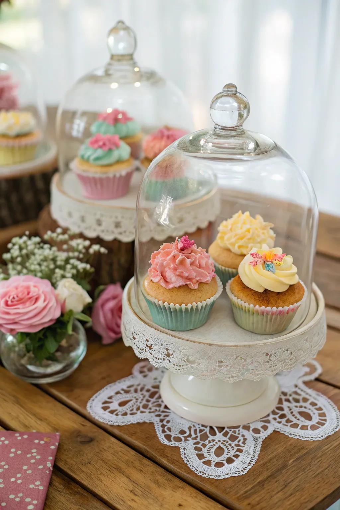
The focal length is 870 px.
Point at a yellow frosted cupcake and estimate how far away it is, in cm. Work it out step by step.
Location: (265, 291)
Edge pixels: (259, 333), (273, 248)
Apparent size = √((273 − 259)² + (333 − 248)²) = 86 px
Physical size ≈ 7.4 cm
Depth = focal length × physical size / apparent size = 870 × 7.4 / 86 = 74.9 cm
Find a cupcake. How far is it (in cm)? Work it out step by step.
Location: (181, 285)
Edge pixels: (180, 330), (183, 236)
Apparent size = √((183 − 180)² + (330 − 236)²) = 94 px
Physical size ≈ 8.2 cm
Depth = focal length × physical size / apparent size = 870 × 8.2 / 94 = 75.9 cm
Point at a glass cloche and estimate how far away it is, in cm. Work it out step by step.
Location: (236, 230)
Edge pixels: (218, 94), (240, 330)
Apparent size = √((240 − 218)² + (330 − 94)²) = 237 px
Physical size ≈ 22.4 cm
Depth = focal length × physical size / apparent size = 870 × 22.4 / 237 = 82.2 cm
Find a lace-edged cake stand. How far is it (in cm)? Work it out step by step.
Location: (221, 359)
Edge pixels: (125, 342), (313, 356)
Apparent size = √((313 − 125)² + (356 − 342)²) = 189 px
Physical size ≈ 16.6 cm
Depth = focal length × physical size / apparent size = 870 × 16.6 / 189 = 76.4 cm
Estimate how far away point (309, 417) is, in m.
0.810
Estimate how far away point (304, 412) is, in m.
0.818
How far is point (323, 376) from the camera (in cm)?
86.8
